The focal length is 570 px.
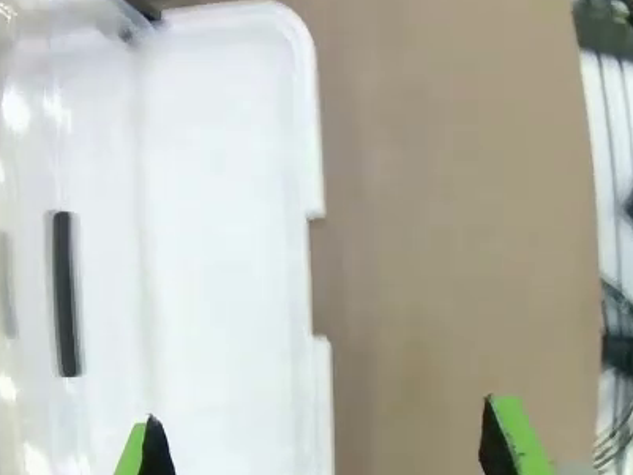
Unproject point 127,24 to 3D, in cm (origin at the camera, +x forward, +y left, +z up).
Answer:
(44.4, 15.8, 18.2)

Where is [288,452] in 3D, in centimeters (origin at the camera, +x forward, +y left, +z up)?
(47.4, 2.3, -18.7)

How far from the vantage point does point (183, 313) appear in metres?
0.48

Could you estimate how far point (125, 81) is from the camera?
0.49 meters

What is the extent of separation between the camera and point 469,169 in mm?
480

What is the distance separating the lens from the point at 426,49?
48.2 cm

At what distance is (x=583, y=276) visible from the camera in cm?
47.4

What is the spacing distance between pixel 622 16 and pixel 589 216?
0.31 m

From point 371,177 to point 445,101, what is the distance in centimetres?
9.4

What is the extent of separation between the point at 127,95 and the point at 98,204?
0.336 feet

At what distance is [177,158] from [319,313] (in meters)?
0.18

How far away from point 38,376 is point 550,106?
535 millimetres

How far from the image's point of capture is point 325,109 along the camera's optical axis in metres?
0.48

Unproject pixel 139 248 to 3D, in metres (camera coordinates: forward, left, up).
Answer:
(0.487, 0.155, -0.009)

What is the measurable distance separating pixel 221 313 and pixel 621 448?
47.3 cm

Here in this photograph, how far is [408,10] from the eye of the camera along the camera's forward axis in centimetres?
48.2

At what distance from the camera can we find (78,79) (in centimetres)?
49.2

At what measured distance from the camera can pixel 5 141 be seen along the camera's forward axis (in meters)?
0.49
